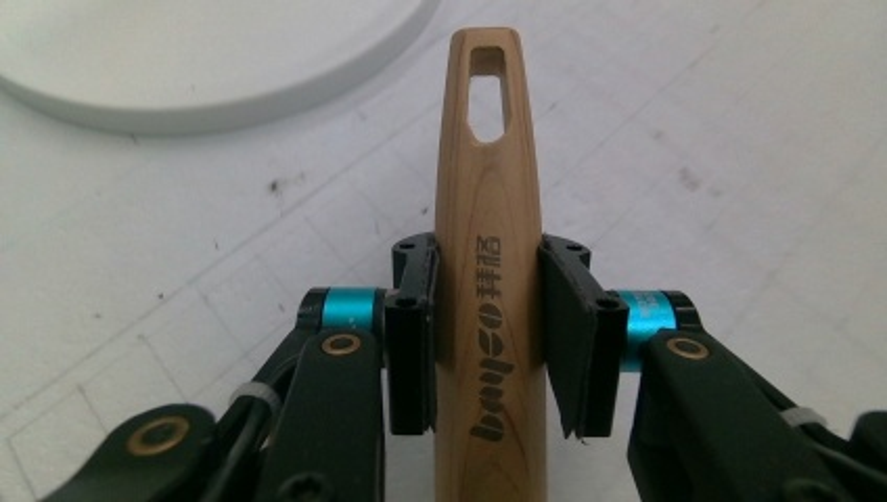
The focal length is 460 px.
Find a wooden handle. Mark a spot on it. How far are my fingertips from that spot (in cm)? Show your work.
Where the fingertips would meet: at (482, 280), depth ≈ 11.4 cm
Wooden handle: at (488, 229), depth ≈ 8.5 cm
Forward = object depth - fingertip depth = 8.5 - 11.4 = -2.9 cm
Right of the fingertips ≈ -0.1 cm
Down from the fingertips ≈ -1.2 cm
Straight-line distance = √(forward² + right² + down²) = √((-2.9)² + (-0.1)² + (-1.2)²) = 3.1 cm
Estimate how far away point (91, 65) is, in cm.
16.6
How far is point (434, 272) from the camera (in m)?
0.085
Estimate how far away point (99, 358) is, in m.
0.134
